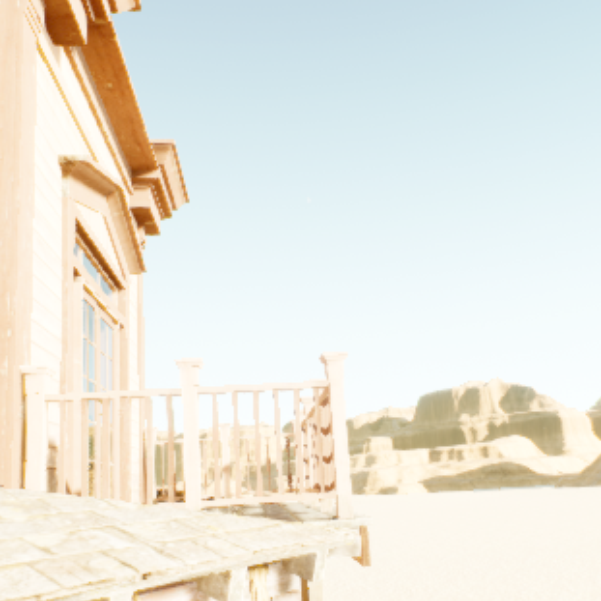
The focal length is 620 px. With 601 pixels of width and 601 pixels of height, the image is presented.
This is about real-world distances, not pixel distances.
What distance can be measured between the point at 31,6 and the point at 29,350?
2.39m

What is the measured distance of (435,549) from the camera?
29.1 m

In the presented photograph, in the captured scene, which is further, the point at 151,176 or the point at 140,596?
the point at 151,176

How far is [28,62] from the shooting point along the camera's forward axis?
4.46 metres

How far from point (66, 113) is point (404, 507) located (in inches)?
2826

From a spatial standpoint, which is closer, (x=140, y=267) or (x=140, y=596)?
(x=140, y=596)

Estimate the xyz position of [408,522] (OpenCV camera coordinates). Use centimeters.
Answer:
(863, 1779, 4708)

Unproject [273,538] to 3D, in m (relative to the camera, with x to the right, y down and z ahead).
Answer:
(-0.14, 1.29, 3.20)

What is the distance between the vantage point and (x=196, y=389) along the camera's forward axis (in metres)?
3.87

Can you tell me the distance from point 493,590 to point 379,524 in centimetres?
3030

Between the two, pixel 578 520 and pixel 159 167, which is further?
pixel 578 520

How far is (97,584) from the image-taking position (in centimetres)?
231

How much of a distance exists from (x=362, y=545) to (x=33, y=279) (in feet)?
9.23

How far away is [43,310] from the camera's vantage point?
4454 mm

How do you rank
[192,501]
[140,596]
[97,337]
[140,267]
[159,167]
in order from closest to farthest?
[140,596], [192,501], [97,337], [140,267], [159,167]

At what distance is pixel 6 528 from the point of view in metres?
2.82

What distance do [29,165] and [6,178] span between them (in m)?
0.26

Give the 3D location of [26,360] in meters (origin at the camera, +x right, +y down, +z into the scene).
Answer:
(-1.73, 0.40, 3.94)

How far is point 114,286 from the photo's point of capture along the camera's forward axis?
712cm

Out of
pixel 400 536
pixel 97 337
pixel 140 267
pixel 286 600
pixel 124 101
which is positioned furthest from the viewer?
pixel 400 536

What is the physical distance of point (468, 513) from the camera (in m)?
53.4

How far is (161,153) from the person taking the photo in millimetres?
7964

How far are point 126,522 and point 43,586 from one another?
3.14ft
